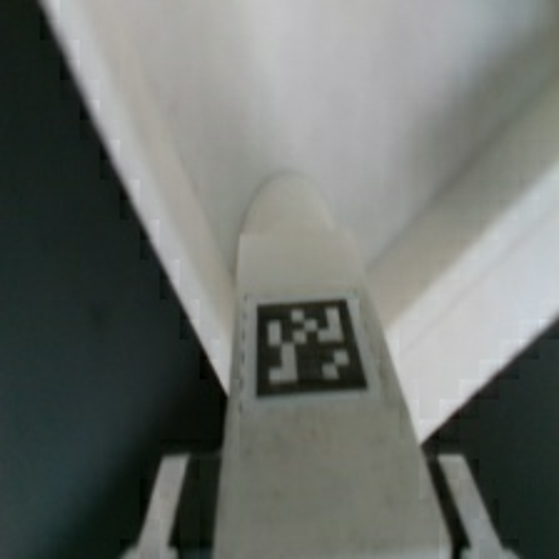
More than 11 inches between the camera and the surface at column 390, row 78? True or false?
False.
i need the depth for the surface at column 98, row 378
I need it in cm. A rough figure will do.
The distance from the camera to the surface at column 98, row 378 is 15 centimetres.
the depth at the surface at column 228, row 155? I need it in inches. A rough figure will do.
From the viewpoint of this photo, the surface at column 228, row 155 is 5 inches away.
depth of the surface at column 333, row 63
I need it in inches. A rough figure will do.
The surface at column 333, row 63 appears at a camera distance of 5 inches.
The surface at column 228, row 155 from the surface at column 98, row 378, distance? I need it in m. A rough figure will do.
The estimated distance from the surface at column 98, row 378 to the surface at column 228, row 155 is 0.07 metres.
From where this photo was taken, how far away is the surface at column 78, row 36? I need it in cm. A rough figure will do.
In this image, the depth of the surface at column 78, row 36 is roughly 10 centimetres.
